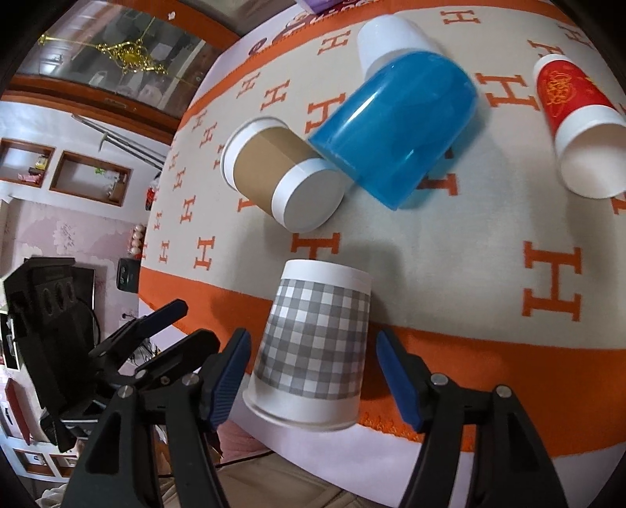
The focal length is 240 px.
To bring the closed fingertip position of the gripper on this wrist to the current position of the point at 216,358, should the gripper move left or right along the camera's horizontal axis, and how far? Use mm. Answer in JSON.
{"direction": "left", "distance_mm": 45}

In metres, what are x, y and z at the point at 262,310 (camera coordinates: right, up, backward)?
(-0.047, -0.037, -0.212)

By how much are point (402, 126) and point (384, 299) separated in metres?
0.10

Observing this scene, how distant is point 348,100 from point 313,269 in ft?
0.34

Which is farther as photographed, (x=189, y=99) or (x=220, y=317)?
(x=189, y=99)

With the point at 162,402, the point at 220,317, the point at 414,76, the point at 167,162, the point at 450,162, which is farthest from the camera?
the point at 167,162

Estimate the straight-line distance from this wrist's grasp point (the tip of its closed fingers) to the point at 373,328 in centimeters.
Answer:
4.4

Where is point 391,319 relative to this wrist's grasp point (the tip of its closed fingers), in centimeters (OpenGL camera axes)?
(4.9, 0.4, -1.6)

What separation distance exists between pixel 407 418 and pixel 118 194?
72.91 inches

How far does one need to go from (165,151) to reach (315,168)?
1547 mm

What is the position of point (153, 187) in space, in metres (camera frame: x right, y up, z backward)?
(-0.974, 0.495, -1.153)

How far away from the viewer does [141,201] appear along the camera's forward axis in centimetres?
129.4

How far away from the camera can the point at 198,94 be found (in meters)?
0.50

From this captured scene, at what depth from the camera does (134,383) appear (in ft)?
0.27

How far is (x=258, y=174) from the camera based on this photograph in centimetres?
15.2

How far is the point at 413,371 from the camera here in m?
0.08

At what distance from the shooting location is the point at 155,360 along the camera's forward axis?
10.0cm

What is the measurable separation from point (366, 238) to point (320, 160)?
0.06 m

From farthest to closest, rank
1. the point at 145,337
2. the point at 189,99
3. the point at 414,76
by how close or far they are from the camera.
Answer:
the point at 189,99 → the point at 145,337 → the point at 414,76

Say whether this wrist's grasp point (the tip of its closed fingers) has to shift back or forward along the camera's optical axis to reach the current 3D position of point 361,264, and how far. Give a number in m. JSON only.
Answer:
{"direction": "forward", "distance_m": 0.033}

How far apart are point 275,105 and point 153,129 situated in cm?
121.2

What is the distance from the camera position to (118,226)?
1221mm

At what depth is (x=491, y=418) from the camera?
53mm

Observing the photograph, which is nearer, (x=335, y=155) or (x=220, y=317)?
(x=335, y=155)

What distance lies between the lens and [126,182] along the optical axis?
119.8 cm

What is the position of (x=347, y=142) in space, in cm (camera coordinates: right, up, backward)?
(1.7, 6.5, -10.9)
